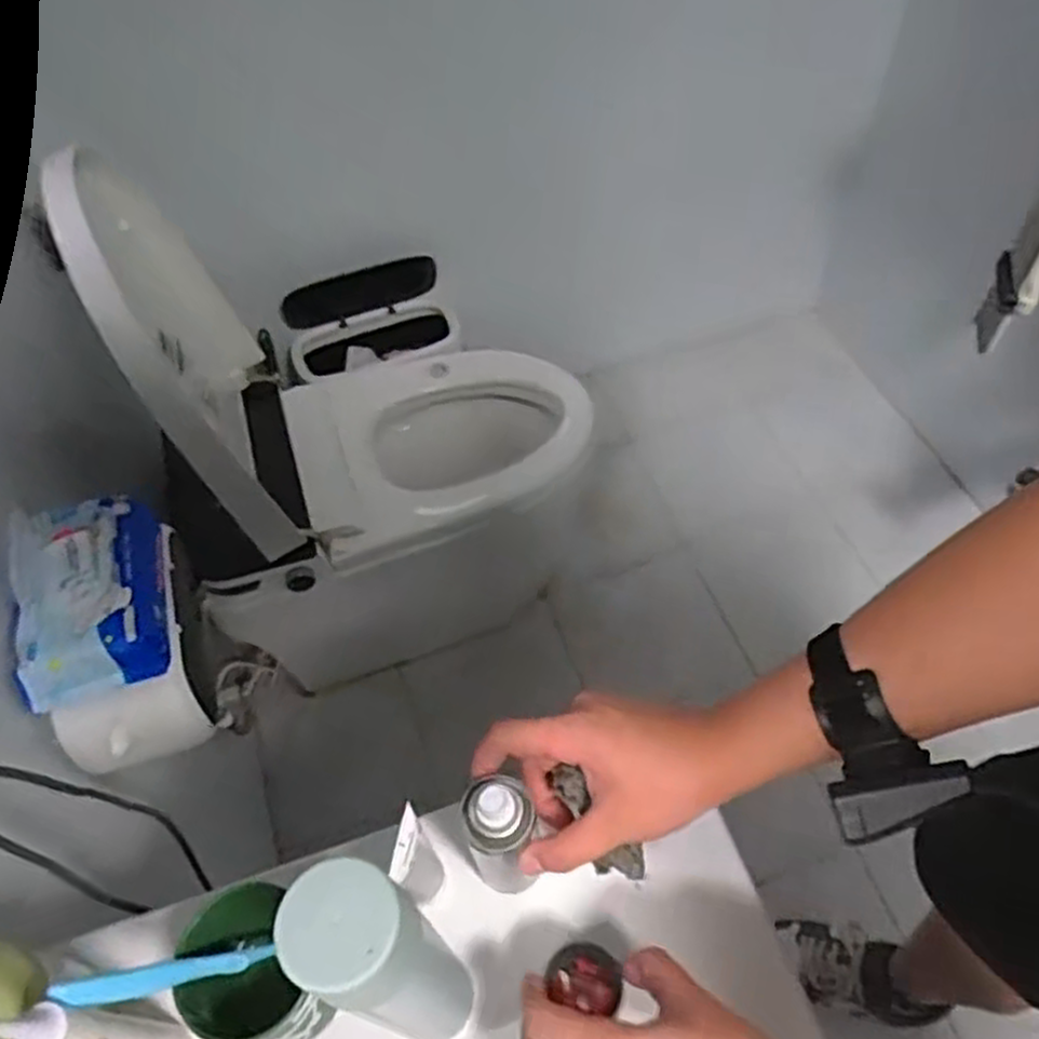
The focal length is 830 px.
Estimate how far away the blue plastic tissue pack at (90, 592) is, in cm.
74.6
